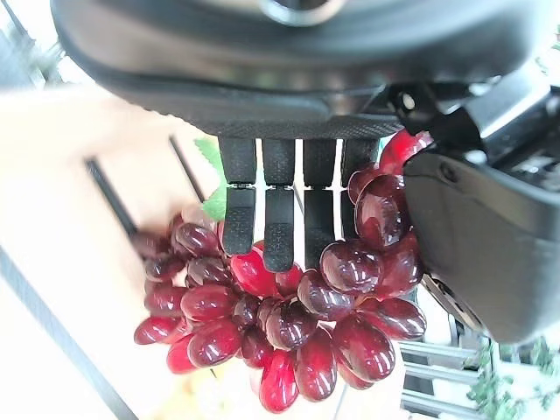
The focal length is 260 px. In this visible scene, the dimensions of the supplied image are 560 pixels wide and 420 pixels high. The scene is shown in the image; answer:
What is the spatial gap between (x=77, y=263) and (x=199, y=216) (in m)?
0.10

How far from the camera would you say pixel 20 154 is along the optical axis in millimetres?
139

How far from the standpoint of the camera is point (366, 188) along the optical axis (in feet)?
0.30

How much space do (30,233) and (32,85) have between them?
0.10m

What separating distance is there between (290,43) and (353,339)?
0.10m

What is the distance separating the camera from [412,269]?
8.3 cm

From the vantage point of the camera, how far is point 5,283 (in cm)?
15.5

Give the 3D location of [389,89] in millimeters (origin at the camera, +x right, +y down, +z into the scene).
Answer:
(20, -27, 55)

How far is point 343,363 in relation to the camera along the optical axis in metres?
0.11

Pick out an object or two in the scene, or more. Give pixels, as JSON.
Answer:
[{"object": "red grapes", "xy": [297, 325]}]

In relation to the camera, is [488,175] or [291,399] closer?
[488,175]

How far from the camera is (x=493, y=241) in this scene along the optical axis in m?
0.06

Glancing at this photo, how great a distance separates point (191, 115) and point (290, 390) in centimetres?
11.0

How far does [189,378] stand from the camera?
8.73 inches

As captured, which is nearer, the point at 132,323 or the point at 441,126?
the point at 441,126

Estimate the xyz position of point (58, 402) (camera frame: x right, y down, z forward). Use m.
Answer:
(-0.151, 0.118, 0.167)

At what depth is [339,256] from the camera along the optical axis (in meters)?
0.08

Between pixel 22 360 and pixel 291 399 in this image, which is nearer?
pixel 291 399
